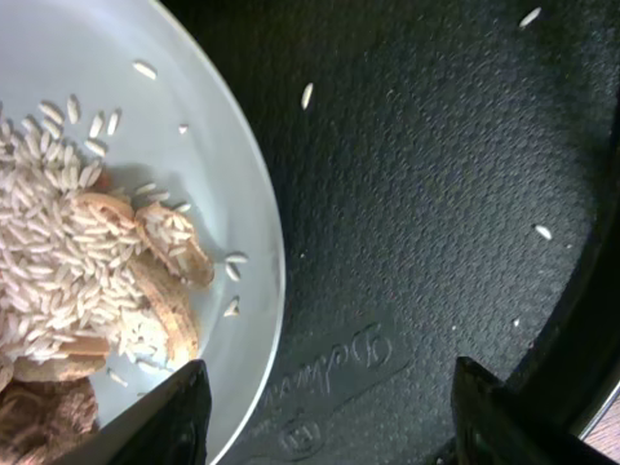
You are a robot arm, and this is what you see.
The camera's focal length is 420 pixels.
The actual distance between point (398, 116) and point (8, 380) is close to 0.139 m.
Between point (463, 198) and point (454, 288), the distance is 0.032 m.
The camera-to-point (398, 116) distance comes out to 0.134 m.
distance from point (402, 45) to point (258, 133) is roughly 0.053 m
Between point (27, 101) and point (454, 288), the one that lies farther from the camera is point (454, 288).
